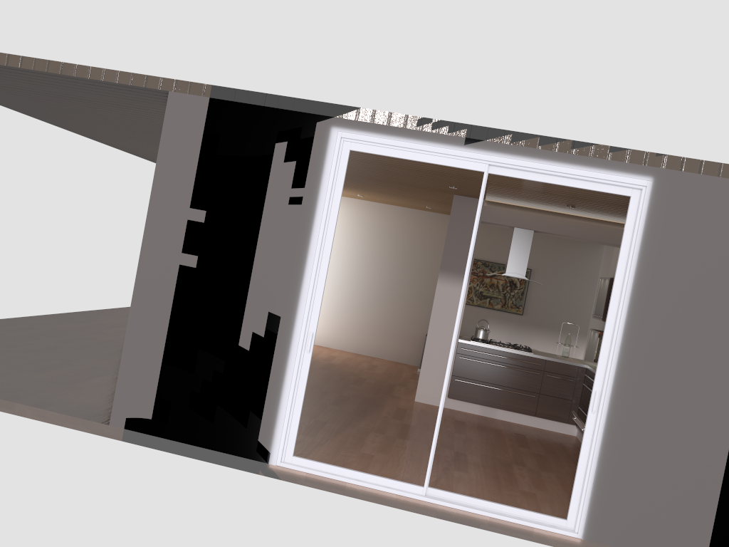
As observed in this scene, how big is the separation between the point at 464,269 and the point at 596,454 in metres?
3.81

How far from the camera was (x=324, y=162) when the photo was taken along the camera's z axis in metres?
4.80

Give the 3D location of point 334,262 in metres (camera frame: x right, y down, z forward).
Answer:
(-0.54, -0.20, 11.29)

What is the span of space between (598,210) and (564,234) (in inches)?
32.9

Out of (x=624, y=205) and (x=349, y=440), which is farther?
(x=624, y=205)

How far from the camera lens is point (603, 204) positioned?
258 inches

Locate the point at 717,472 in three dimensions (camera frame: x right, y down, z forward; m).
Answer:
(2.46, 1.38, 4.39)

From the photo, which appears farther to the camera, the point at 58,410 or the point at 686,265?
the point at 58,410

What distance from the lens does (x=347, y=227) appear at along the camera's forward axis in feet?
36.9

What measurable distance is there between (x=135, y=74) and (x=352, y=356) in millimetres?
6726

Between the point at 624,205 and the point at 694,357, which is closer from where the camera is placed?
the point at 694,357

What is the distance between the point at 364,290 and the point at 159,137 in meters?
4.66

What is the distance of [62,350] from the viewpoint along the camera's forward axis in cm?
727

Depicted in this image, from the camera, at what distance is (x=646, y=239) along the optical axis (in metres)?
4.46

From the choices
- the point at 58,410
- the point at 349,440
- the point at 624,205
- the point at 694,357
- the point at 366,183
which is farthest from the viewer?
the point at 366,183

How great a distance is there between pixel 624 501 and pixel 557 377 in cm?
336

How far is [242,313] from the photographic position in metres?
4.89

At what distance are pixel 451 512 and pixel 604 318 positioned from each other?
4772mm

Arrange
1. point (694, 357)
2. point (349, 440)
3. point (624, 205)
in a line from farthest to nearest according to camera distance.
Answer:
1. point (624, 205)
2. point (349, 440)
3. point (694, 357)

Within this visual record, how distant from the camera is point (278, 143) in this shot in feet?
15.9

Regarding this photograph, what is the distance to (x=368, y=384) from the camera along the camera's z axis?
862 centimetres

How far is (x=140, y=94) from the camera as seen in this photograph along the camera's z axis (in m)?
5.33

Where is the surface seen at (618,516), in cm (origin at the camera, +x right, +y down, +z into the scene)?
(180, 173, 448)
